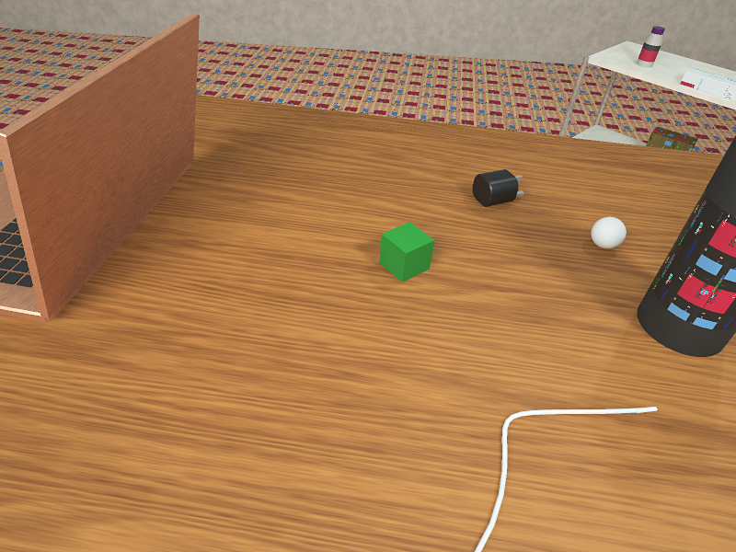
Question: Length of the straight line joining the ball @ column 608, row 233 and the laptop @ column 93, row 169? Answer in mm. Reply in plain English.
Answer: The real-world distance between the ball @ column 608, row 233 and the laptop @ column 93, row 169 is approximately 569 mm.

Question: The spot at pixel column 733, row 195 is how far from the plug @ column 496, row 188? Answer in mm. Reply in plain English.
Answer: As the crow flies, the plug @ column 496, row 188 to the spot at pixel column 733, row 195 is 290 mm.

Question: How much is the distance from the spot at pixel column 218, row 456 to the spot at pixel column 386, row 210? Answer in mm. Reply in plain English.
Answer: Measured point to point, the spot at pixel column 218, row 456 and the spot at pixel column 386, row 210 are 387 mm apart.

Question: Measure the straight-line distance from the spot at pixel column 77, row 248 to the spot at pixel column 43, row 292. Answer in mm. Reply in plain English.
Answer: The spot at pixel column 77, row 248 and the spot at pixel column 43, row 292 sit about 55 mm from each other.

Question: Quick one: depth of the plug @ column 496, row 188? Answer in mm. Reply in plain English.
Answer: The estimated depth of the plug @ column 496, row 188 from the camera is 678 mm.

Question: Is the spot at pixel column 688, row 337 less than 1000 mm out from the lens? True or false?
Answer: true

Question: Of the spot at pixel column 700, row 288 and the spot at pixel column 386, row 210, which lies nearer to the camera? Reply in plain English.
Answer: Comparing how far the spot at pixel column 700, row 288 and the spot at pixel column 386, row 210 are from the camera, the nearer is the spot at pixel column 700, row 288.

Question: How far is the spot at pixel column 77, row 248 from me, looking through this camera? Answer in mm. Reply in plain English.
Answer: The spot at pixel column 77, row 248 sits 507 mm from the camera.

